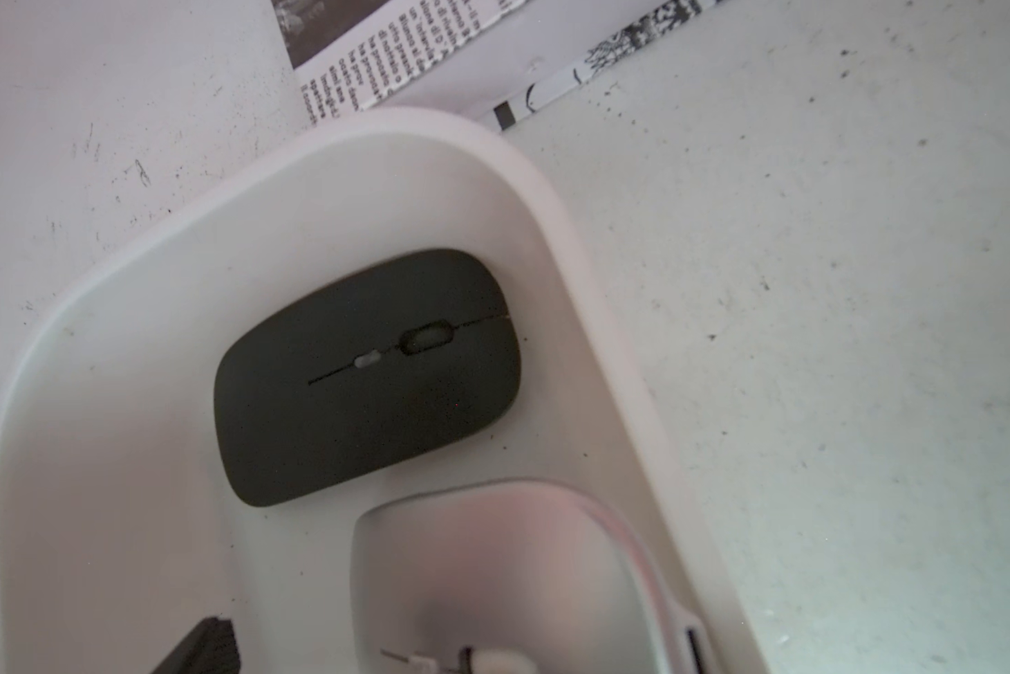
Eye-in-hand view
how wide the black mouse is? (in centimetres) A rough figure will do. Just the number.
6
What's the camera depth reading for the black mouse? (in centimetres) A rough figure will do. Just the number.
14
